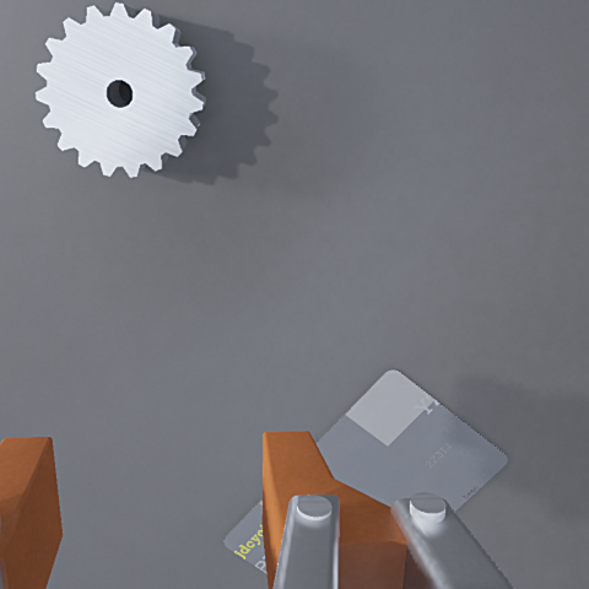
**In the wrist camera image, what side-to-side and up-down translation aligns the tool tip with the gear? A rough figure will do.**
2 centimeters left, then 6 centimeters up

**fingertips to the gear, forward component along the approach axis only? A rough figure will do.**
8 centimeters

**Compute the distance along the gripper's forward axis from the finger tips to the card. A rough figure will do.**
9 centimeters

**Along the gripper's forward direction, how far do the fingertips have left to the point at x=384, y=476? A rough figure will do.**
9 centimeters

